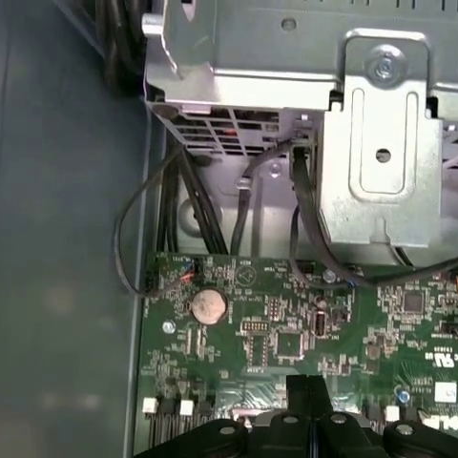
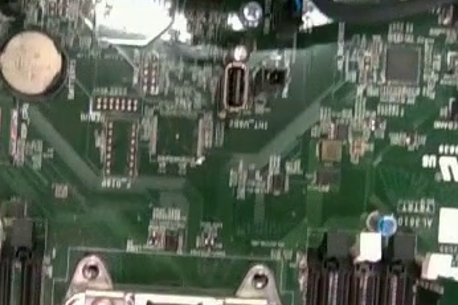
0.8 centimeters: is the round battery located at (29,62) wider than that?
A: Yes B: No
A
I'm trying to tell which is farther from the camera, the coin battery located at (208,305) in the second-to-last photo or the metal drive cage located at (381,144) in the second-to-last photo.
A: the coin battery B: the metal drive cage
A
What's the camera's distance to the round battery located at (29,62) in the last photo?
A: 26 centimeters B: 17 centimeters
B
